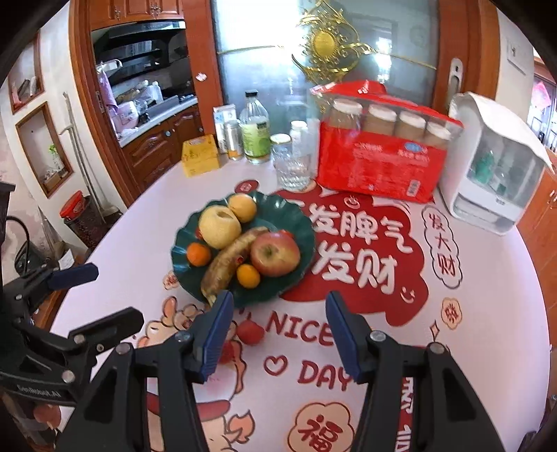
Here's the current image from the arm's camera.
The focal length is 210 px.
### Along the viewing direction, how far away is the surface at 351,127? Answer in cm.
about 33.3 cm

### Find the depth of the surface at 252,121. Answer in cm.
about 47.1 cm

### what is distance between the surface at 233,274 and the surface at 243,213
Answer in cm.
about 11.4 cm

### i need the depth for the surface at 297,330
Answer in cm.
about 26.6 cm

